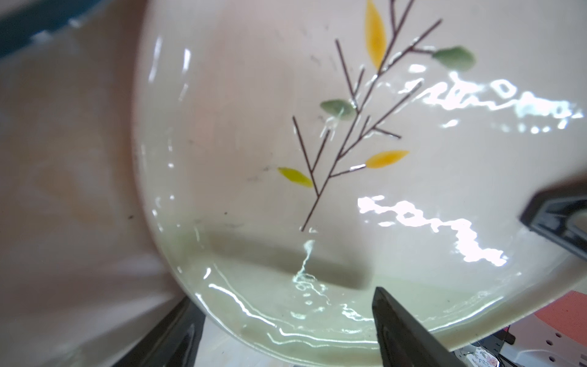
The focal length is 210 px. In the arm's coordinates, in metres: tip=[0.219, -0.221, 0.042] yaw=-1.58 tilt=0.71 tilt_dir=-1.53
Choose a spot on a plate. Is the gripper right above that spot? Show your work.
Plate: pixel (296, 212)
Going straight down, the gripper lands at: (290, 296)
Offset right in the picture ≈ 0.004 m
Offset up in the picture ≈ 0.042 m
Picture right, in the arm's axes = (cos(yaw), sin(yaw)) = (cos(-1.58), sin(-1.58)) = (-0.009, -1.000)
Picture up, in the arm's axes = (-sin(yaw), cos(yaw)) = (1.000, -0.009)
Move = offset right · picture right + offset up · picture up = 0.004 · (-0.009, -1.000) + 0.042 · (1.000, -0.009) = (0.042, -0.004) m
Target = tip + move = (0.219, -0.221) + (0.042, -0.004) = (0.261, -0.225) m
Length of the move = √(0.042² + (-0.004)²) = 0.042 m
Lined up (within 0.02 m)? 0.042 ≥ 0.02, so no
